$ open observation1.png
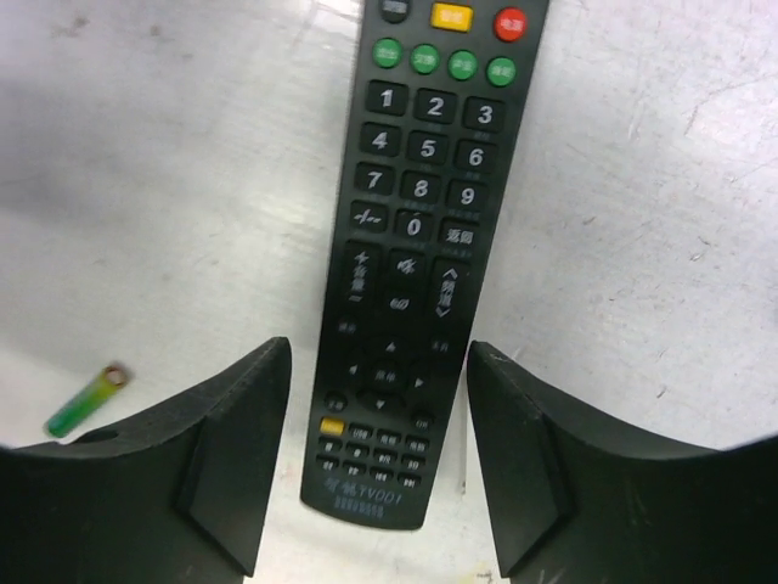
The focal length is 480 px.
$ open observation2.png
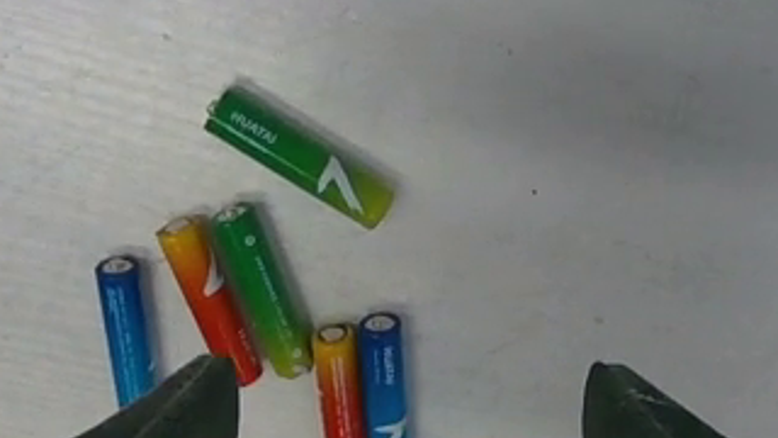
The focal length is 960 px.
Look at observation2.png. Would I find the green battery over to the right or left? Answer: left
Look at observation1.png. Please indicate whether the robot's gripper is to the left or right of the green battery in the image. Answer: right
